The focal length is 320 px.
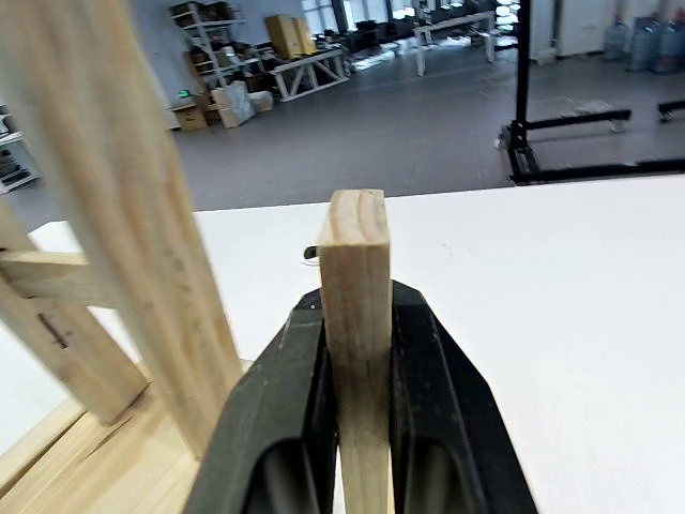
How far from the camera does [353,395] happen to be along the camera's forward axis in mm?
71

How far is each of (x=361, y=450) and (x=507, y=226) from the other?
325mm

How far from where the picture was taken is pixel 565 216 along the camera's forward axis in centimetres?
33.9

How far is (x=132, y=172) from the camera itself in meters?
0.104

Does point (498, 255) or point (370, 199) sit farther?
point (498, 255)

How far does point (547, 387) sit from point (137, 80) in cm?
25.4

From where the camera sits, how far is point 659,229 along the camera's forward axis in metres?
0.294

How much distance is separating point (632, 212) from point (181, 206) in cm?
39.7

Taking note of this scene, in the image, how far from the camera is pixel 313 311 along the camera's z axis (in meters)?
0.075

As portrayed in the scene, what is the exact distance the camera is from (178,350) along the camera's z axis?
134 millimetres

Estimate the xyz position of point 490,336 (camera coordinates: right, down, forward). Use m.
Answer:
(0.102, 0.048, 0.244)

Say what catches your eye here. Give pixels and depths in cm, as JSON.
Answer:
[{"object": "short wooden bar", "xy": [355, 320], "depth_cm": 6.4}]

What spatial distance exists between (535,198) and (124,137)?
39.8cm

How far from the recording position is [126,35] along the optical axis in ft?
0.317

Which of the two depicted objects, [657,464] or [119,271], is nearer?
[119,271]

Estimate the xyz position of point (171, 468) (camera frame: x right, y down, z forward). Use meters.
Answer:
(-0.103, 0.111, 0.184)

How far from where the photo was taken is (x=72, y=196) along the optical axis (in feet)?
0.311

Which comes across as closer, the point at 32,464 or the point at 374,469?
the point at 374,469
